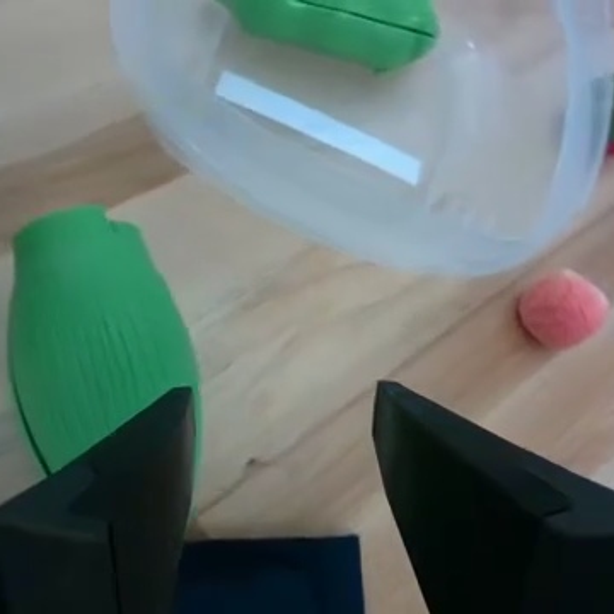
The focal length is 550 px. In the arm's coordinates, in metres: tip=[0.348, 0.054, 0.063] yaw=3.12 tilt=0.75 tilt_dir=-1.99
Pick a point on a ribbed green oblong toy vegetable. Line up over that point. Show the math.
Ribbed green oblong toy vegetable: pixel (101, 355)
Where the gripper would land: (189, 443)
Gap right in the picture ≈ -0.033 m
Gap up in the picture ≈ 0.015 m
Picture right, in the arm's axes = (cos(yaw), sin(yaw)) = (cos(3.12), sin(3.12)) = (-1.000, 0.022)
Picture up, in the arm's axes = (-sin(yaw), cos(yaw)) = (-0.022, -1.000)
Move = gap right × picture right + gap up × picture up = -0.033 × (-1.000, 0.022) + 0.015 × (-0.022, -1.000) = (0.033, -0.016) m
Goal = tip + move = (0.348, 0.054) + (0.033, -0.016) = (0.381, 0.038) m
Distance to move = √(0.033² + (-0.016)²) = 0.037 m
Already lined up (within 0.02 m)? 0.037 ≥ 0.02, so no
